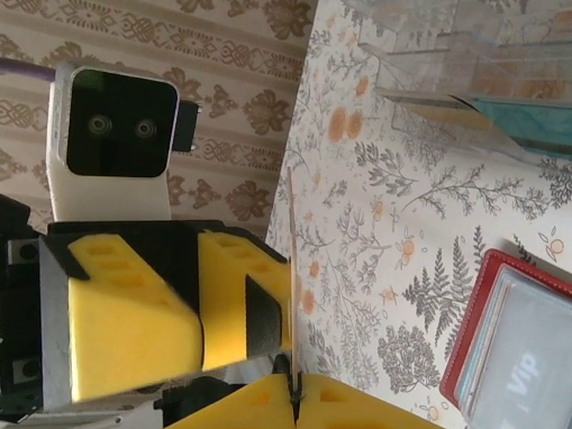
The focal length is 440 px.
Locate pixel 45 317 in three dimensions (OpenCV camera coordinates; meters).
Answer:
(-0.075, 0.032, 0.136)

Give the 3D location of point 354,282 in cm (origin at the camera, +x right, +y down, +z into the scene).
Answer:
(6.5, 6.4, 41.3)

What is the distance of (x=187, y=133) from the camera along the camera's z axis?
0.199 metres

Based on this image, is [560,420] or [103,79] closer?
[103,79]

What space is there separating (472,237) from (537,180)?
0.056 meters

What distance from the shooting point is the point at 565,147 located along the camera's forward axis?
21.4 centimetres

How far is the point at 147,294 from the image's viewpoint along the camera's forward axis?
0.396 ft

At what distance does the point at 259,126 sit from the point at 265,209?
13.4cm

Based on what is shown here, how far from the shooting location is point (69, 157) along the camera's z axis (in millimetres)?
167

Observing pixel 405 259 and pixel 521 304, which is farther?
pixel 405 259

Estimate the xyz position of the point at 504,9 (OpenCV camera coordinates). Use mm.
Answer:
(141, -132, 283)

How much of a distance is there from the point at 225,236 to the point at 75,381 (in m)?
0.080

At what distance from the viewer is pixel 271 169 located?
2.311 feet

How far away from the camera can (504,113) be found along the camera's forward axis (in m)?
0.222

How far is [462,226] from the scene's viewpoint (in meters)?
0.295

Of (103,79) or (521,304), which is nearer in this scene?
(103,79)

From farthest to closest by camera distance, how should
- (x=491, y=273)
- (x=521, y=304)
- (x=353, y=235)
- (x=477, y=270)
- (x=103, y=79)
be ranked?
(x=353, y=235) > (x=477, y=270) > (x=491, y=273) > (x=521, y=304) > (x=103, y=79)

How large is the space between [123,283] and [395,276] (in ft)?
0.889

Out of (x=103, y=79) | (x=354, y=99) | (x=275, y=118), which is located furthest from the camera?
(x=275, y=118)

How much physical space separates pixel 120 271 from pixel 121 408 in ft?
1.095

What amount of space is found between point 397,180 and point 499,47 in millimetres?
126

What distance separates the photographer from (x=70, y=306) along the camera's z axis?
4.57 inches

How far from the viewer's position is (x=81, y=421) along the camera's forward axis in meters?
0.390
